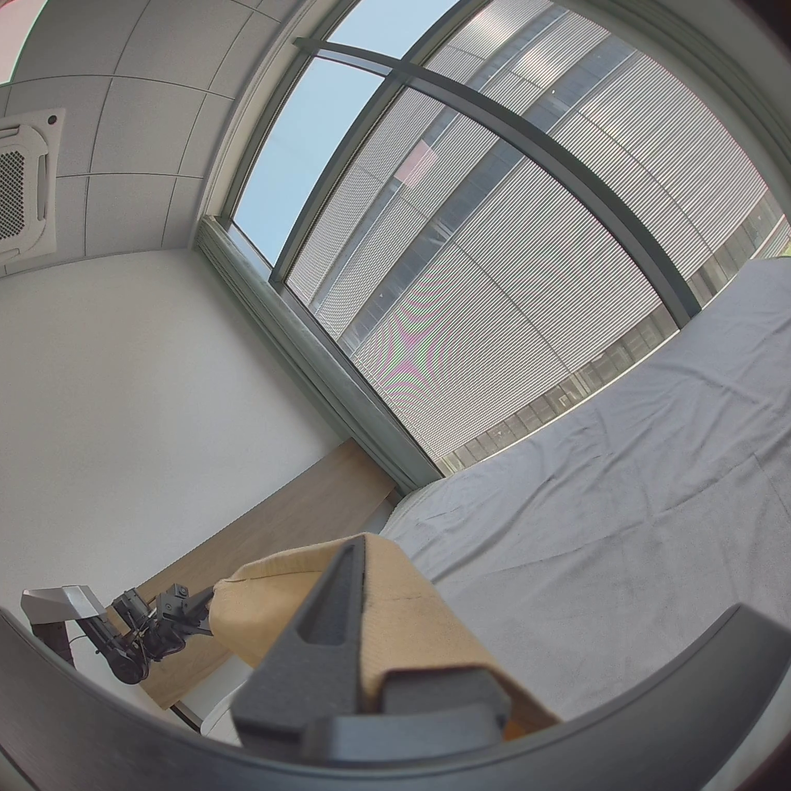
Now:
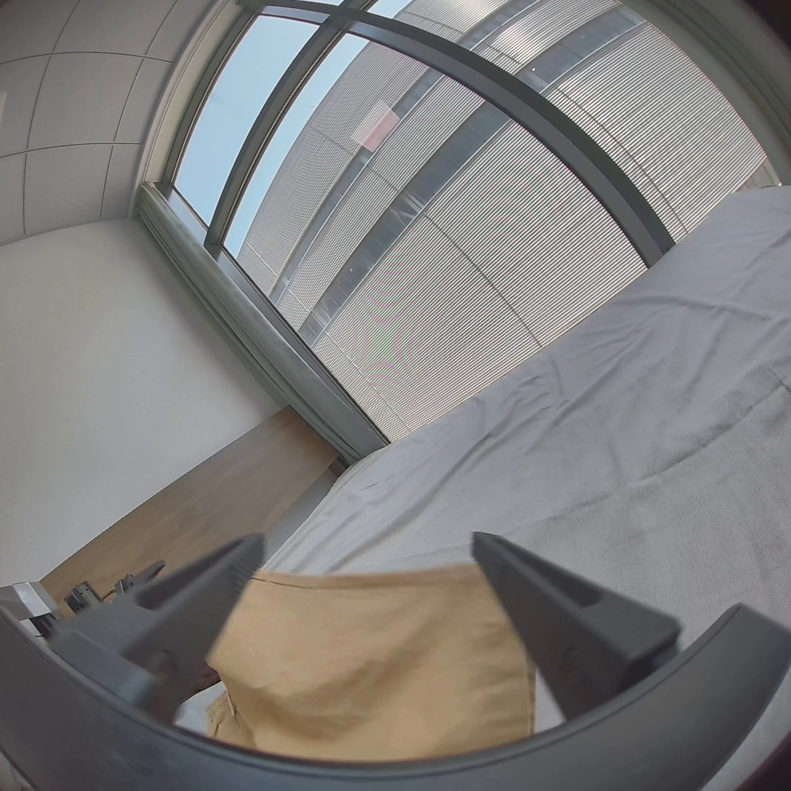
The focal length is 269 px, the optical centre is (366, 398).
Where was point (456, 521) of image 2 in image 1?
[537, 542]
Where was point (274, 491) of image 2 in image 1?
[342, 517]
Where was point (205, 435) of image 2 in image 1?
[277, 464]
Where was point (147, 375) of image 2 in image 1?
[220, 405]
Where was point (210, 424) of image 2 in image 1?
[281, 453]
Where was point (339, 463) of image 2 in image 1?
[396, 492]
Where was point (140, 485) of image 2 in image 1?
[219, 510]
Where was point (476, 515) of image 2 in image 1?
[552, 537]
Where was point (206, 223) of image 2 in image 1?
[270, 260]
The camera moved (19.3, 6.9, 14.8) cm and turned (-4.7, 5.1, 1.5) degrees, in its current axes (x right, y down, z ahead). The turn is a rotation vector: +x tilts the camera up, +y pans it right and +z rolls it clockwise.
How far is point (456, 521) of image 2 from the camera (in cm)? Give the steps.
Same point in image 1: (537, 542)
Lens distortion: too large to triangulate
Depth by eye ≈ 39.6 cm
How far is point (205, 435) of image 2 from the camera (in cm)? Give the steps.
Same point in image 1: (277, 464)
Lens distortion: too large to triangulate
Depth by eye ≈ 114.8 cm
